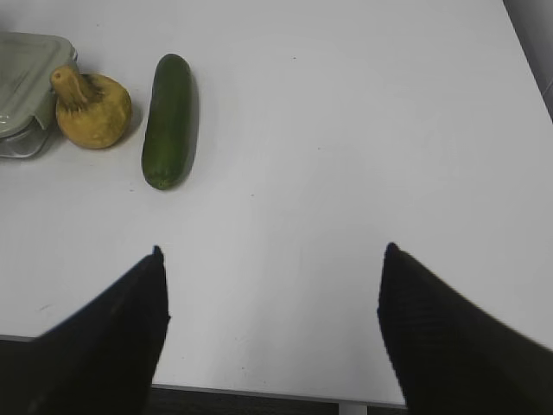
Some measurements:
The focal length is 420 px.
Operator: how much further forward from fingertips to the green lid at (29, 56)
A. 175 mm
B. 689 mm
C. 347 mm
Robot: C
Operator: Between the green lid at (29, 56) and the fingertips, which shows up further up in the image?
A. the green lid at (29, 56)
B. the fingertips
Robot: A
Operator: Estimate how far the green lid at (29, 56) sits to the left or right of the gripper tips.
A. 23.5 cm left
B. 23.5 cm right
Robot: A
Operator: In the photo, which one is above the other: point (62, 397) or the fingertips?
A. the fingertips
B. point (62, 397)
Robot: A
